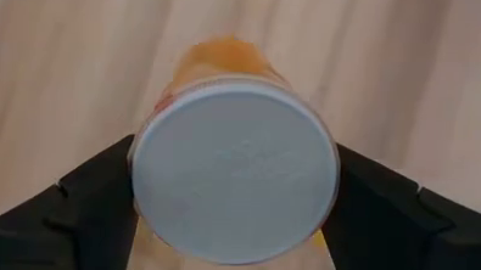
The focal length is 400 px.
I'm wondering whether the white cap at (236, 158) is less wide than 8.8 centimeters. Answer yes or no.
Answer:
yes
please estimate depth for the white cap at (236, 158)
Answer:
Somewhere near 3.0 inches.
